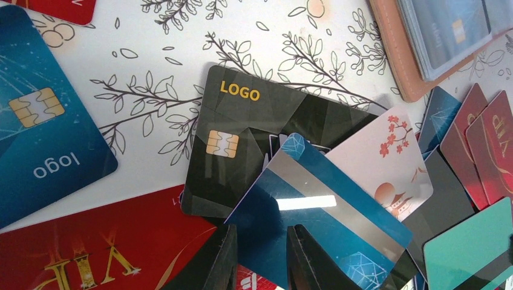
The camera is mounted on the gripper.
range to the blue card at (314,211) from gripper tips	3 cm.
the black card at (242,139) distance from fingertips	4 cm.
gripper-frame offset to the card holder at (399,60)	Right: 7 cm, up: 5 cm, forward: 6 cm.
